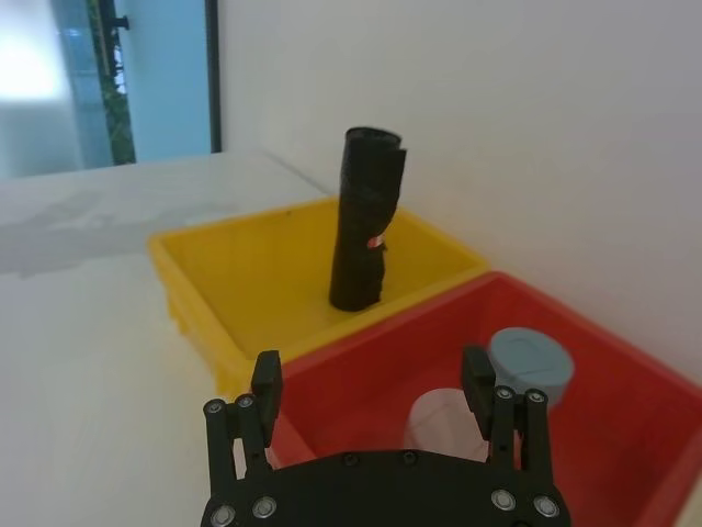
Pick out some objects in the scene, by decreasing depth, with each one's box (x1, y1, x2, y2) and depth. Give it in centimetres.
yellow plastic bin: [149, 199, 488, 396], 42.0 cm
black cylinder: [329, 127, 406, 312], 32.3 cm
red plastic bin: [273, 272, 702, 527], 30.6 cm
gray round cylinder: [489, 327, 575, 406], 26.0 cm

